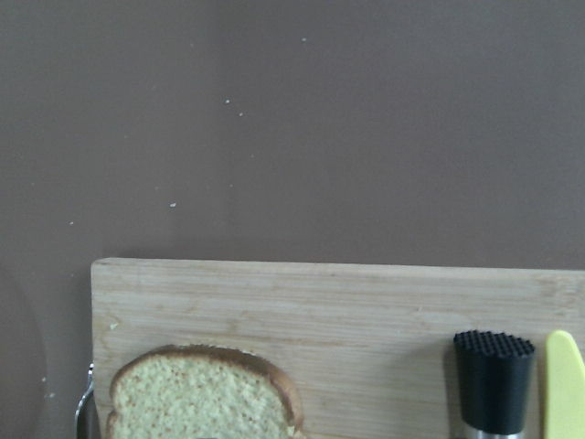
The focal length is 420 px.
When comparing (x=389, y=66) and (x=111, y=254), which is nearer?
(x=389, y=66)

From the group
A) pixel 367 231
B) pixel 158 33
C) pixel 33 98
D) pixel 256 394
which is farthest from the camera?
pixel 33 98

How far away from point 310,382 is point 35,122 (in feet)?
0.792

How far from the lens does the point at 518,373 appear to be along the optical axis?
171 mm

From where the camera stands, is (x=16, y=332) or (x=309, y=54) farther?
(x=16, y=332)

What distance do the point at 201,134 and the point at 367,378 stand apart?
0.165 meters

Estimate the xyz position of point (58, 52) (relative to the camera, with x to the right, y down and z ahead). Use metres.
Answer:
(-0.153, -0.108, 0.274)

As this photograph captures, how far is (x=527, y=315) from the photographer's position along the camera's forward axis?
196mm

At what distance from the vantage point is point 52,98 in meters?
0.276

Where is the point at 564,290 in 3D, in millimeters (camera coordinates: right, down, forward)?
(124, 33, 193)

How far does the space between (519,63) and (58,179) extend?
0.280 meters

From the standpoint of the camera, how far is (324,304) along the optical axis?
0.718 ft

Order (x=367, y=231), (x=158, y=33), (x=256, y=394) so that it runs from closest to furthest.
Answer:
(x=256, y=394), (x=367, y=231), (x=158, y=33)

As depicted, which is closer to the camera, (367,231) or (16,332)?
(367,231)

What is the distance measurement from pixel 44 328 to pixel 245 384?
0.516 feet

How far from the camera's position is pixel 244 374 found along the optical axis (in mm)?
210

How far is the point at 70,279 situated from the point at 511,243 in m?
0.263

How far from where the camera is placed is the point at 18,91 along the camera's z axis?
0.282m

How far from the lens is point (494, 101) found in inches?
8.48

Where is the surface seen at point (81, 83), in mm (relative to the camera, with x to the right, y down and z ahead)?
(-136, -86, 271)

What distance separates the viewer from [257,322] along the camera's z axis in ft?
0.745

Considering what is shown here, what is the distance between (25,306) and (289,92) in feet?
0.737

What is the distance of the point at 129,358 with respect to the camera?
9.62 inches
